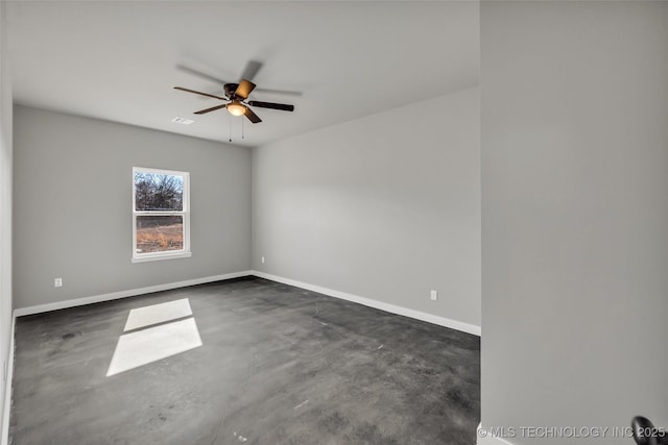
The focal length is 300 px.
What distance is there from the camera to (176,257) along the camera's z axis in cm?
543

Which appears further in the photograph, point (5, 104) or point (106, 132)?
point (106, 132)

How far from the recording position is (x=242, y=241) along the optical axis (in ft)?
21.0

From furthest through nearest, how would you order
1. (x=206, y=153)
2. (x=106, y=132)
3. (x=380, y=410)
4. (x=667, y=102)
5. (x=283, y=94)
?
(x=206, y=153)
(x=106, y=132)
(x=283, y=94)
(x=380, y=410)
(x=667, y=102)

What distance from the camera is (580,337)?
140 cm

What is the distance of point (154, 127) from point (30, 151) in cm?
156

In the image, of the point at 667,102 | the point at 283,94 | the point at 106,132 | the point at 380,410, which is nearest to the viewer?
the point at 667,102

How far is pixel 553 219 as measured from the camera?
4.78 feet

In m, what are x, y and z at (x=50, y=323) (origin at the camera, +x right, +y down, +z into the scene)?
(-3.42, 1.22, 3.67)

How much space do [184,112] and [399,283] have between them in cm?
373

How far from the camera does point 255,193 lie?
6.43 meters

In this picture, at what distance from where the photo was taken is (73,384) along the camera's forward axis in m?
2.37

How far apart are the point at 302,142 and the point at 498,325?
4.47 m

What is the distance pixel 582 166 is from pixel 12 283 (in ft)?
18.3

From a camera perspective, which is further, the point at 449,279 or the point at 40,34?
the point at 449,279

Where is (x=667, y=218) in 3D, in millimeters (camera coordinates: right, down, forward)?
(1316, -16, 1200)

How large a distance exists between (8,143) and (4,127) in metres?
0.68

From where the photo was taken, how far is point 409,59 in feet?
9.05

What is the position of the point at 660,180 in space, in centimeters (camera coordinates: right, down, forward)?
(130, -17, 121)

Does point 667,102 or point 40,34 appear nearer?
point 667,102

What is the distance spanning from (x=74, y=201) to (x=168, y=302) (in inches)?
76.9

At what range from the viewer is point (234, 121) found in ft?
15.1

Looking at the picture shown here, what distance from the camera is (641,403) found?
49.9 inches
